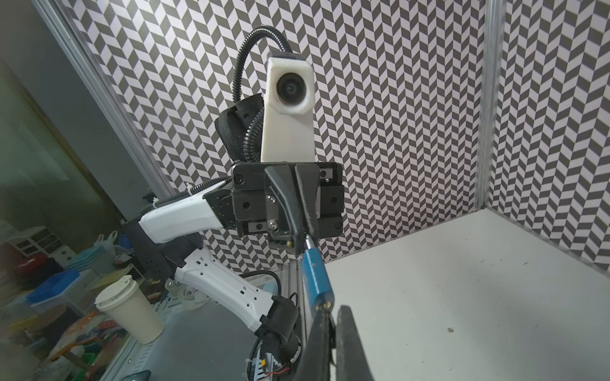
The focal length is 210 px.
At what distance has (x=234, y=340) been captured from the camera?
0.57m

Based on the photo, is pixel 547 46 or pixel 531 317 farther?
pixel 547 46

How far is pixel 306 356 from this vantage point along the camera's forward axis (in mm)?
63

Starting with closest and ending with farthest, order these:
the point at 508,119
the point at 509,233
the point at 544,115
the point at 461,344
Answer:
the point at 461,344 → the point at 544,115 → the point at 508,119 → the point at 509,233

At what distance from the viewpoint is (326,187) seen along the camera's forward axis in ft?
0.69

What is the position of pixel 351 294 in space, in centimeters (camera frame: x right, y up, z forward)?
(6.9, -24.9, 61.2)

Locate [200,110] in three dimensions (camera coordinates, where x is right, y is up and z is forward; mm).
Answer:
(-328, 221, 547)

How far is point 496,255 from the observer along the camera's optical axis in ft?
1.98

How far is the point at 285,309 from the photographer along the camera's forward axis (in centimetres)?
45.1

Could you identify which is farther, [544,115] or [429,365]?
[544,115]

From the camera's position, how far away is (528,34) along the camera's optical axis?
0.51m

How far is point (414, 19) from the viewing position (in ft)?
1.78

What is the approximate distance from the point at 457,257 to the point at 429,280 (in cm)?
12.3

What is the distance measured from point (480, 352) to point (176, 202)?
2.037 ft

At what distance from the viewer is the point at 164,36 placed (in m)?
0.48

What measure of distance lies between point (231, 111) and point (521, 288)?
69.2cm

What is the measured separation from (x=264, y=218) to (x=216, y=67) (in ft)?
1.65
